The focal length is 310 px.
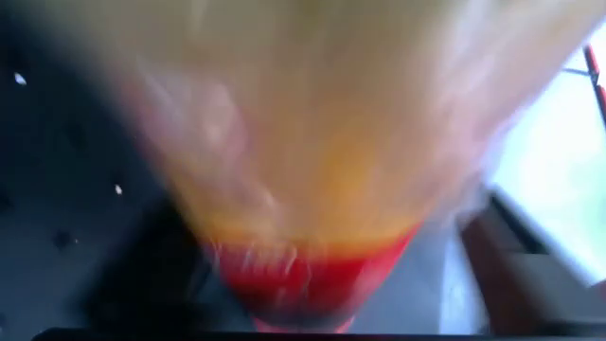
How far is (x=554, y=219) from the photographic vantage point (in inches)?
9.49

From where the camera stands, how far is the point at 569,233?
234mm

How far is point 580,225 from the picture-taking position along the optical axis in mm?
238
